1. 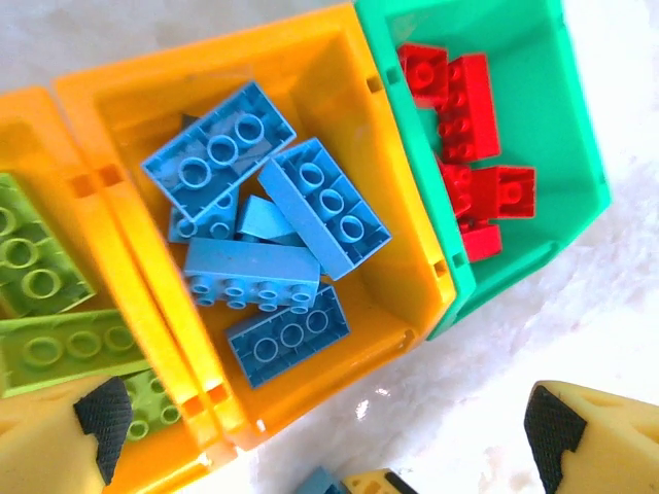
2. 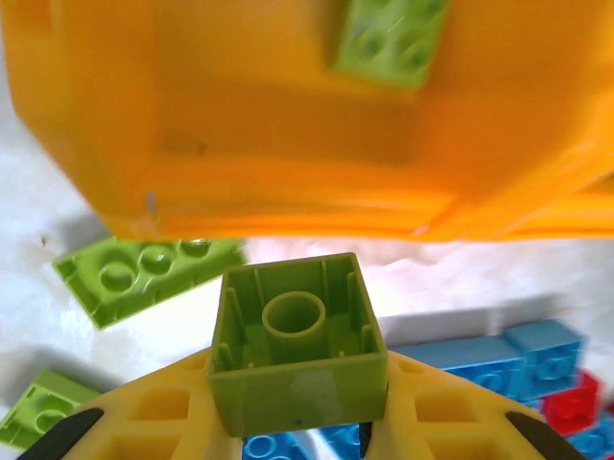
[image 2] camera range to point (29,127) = 66 millimeters
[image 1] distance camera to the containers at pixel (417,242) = 186 millimeters
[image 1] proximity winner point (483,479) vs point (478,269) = point (478,269)
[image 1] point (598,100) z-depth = 339 millimeters
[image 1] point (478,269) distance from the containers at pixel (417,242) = 89 millimeters
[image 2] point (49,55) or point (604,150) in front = point (49,55)
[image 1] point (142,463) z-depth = 187 millimeters
